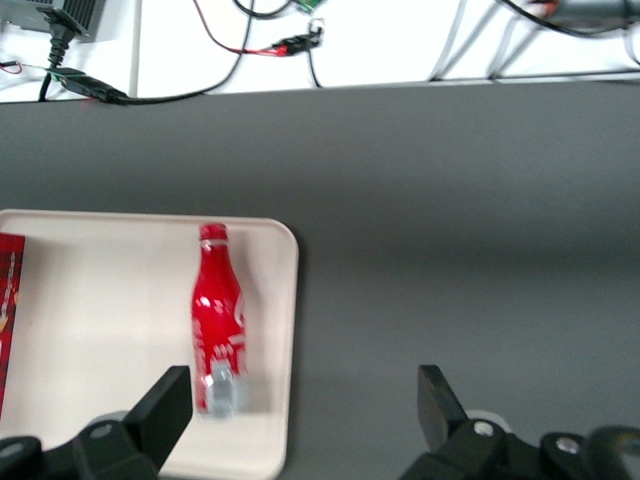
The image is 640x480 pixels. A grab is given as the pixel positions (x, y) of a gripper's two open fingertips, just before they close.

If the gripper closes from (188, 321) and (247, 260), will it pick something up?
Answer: Yes

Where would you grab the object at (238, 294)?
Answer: [[188, 320], [259, 315]]

